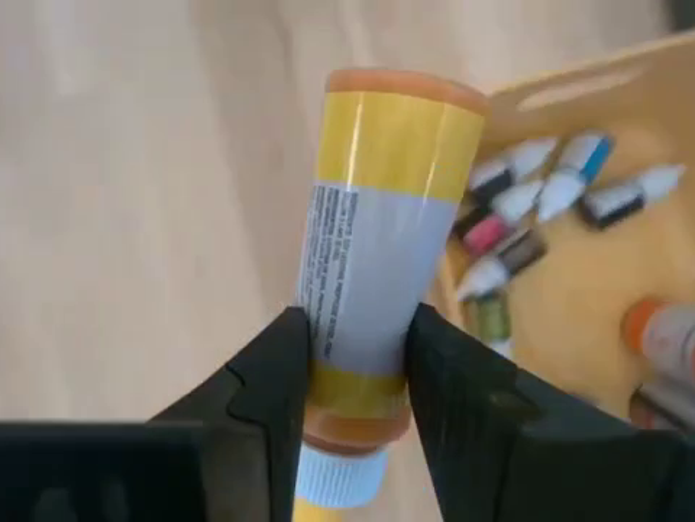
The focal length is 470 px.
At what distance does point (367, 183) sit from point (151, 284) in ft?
0.736

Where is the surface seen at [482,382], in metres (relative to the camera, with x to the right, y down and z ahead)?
(0.020, 0.018, 0.073)

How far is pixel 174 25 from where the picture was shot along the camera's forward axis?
0.269m

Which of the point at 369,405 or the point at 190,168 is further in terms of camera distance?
the point at 190,168

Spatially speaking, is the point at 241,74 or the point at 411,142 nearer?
the point at 411,142

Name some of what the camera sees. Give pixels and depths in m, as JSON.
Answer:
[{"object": "food coloring bottle", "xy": [387, 218], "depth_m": 0.090}, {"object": "bin", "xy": [655, 87], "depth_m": 0.210}, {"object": "white cap", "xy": [336, 479], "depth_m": 0.104}]

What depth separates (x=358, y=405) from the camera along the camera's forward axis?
9.9 centimetres

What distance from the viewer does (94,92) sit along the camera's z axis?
0.274 m

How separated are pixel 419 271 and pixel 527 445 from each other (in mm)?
42

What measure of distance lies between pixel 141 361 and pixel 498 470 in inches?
10.22

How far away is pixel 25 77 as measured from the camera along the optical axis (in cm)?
27.8

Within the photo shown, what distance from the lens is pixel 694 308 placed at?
213mm

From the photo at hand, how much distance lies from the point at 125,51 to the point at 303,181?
0.448 ft

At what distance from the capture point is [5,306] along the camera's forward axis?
0.931ft

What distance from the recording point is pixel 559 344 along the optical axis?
25.3 centimetres

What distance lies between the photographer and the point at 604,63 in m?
0.179

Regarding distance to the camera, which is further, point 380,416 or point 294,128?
point 294,128

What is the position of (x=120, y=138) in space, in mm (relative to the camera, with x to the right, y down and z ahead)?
(-138, -74, 274)
